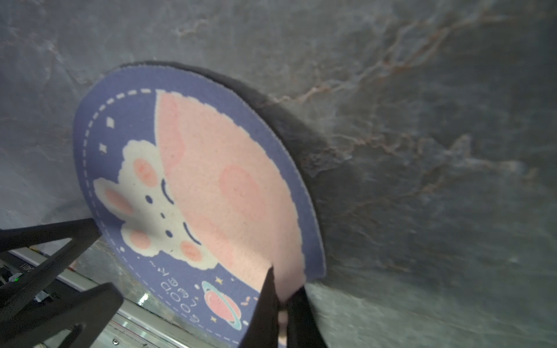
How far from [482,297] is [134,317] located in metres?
0.296

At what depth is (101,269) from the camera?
184mm

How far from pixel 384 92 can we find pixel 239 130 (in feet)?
0.154

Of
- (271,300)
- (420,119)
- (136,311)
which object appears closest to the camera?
(420,119)

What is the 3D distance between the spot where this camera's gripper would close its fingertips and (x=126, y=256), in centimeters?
12.1

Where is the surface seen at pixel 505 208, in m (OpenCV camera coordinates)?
(0.065, 0.010, 0.056)

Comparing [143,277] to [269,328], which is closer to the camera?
[269,328]

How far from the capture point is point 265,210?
0.266 feet

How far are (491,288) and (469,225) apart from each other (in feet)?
0.085

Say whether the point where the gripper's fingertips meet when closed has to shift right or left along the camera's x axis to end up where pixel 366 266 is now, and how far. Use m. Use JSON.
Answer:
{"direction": "right", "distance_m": 0.035}

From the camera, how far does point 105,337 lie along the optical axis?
0.263 meters

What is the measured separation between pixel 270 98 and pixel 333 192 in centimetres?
3.8

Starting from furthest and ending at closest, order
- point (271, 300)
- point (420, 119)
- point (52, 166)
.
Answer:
point (52, 166)
point (271, 300)
point (420, 119)

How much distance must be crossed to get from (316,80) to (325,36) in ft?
0.034

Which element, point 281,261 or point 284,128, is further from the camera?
point 281,261

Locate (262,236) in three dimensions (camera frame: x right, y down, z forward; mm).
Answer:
(-7, 28, 87)

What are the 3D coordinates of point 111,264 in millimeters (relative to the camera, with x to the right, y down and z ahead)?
(-146, 77, 171)

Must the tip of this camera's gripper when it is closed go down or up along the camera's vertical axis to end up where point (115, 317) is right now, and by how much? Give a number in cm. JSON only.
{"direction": "down", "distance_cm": 11.2}

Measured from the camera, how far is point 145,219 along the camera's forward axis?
114 millimetres

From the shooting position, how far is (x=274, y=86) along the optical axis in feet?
0.206

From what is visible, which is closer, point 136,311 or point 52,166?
point 52,166

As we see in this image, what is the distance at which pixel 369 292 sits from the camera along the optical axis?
0.277 feet

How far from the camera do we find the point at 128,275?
0.169m

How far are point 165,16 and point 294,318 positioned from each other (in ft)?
0.345

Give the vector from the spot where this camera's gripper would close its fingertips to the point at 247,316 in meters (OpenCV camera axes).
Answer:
(-0.020, 0.033, 0.024)

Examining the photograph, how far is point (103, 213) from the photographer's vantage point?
0.128 metres

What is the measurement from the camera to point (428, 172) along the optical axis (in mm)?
58
